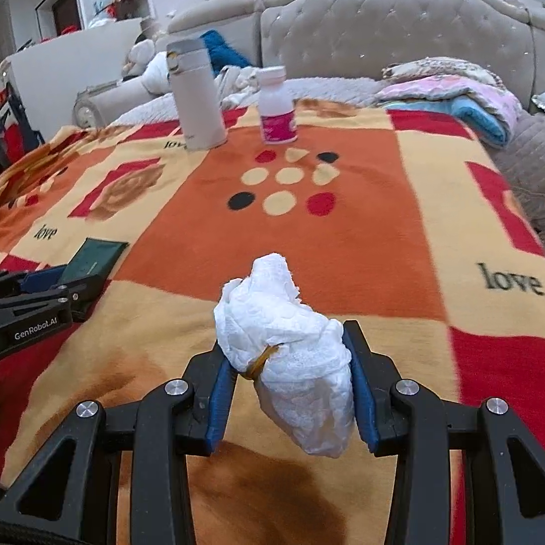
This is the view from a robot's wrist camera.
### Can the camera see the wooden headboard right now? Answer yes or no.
no

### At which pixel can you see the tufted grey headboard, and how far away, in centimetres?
(397, 29), 109 cm

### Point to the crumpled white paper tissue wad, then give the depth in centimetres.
(293, 356), 9 cm

